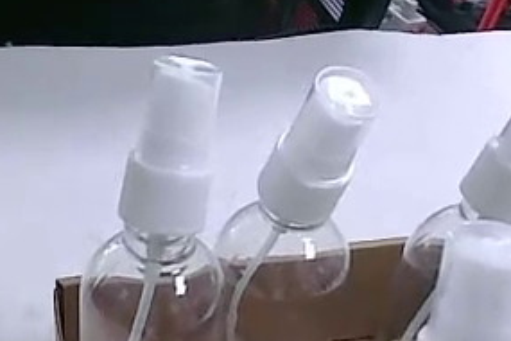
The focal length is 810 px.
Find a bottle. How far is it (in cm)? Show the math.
Location: (155, 280)
Endpoints: (86, 268), (220, 293)
Span in pixels = √((220 − 86)² + (293 − 268)²) = 136 px
True span ≈ 3.9 cm
Distance = focal length × true span ÷ span in pixels = 810 × 3.9 ÷ 136 = 23.2 cm
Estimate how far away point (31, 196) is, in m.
0.408
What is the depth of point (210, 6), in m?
0.638
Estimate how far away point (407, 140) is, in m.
0.473
